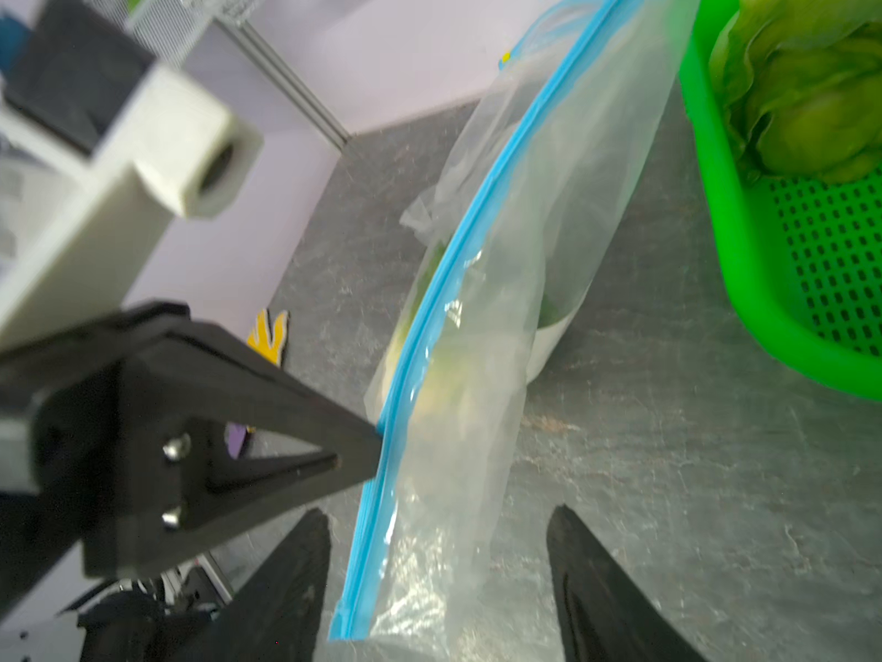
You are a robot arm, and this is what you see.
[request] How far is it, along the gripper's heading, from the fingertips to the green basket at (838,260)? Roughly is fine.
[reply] approximately 18 cm
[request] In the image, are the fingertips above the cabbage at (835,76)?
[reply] no
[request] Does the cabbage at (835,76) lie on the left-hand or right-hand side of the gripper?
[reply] right
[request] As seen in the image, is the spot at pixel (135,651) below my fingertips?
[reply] yes
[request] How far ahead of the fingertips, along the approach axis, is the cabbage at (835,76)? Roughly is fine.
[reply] approximately 19 cm
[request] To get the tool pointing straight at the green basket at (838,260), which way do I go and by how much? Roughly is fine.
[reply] 27 cm to the right, 1 cm up
